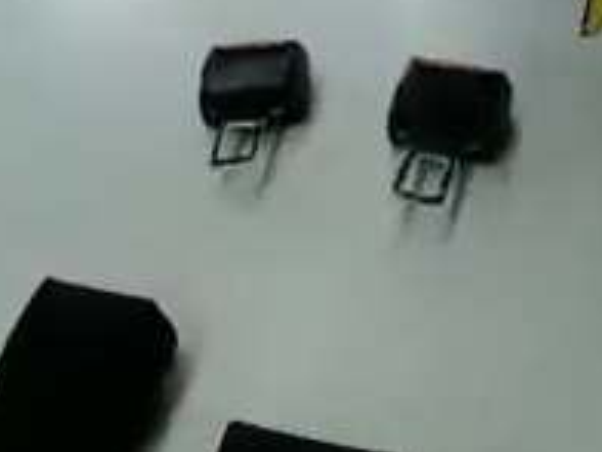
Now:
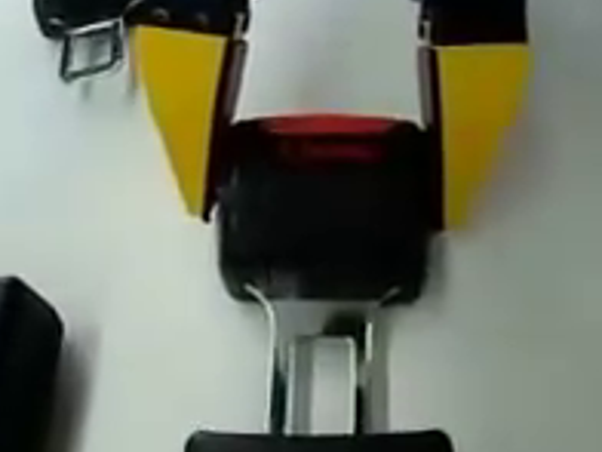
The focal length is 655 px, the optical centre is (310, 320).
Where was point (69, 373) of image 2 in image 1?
[175, 376]
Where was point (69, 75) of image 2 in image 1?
[216, 161]
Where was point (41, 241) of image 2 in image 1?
[174, 278]
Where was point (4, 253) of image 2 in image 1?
[145, 281]
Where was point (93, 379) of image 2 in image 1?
[192, 384]
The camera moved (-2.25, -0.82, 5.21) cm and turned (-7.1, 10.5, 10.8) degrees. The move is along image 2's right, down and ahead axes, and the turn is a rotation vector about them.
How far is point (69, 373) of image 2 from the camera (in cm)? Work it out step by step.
Same point in image 1: (175, 376)
Lens distortion: too large to triangulate
Estimated depth: about 15.2 cm
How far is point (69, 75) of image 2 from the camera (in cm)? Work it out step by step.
Same point in image 1: (216, 161)
Lens distortion: too large to triangulate
Estimated depth: about 19.7 cm
